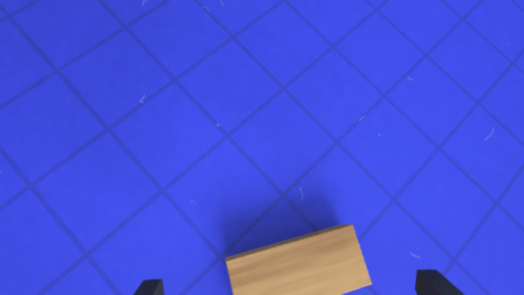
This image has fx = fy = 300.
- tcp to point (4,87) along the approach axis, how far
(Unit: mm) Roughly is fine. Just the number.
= 79
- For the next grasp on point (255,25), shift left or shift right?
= left
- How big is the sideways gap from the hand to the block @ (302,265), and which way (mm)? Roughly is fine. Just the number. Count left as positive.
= -10
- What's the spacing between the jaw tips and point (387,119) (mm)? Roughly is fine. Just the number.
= 128
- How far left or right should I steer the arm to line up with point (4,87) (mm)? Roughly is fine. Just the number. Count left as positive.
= +156
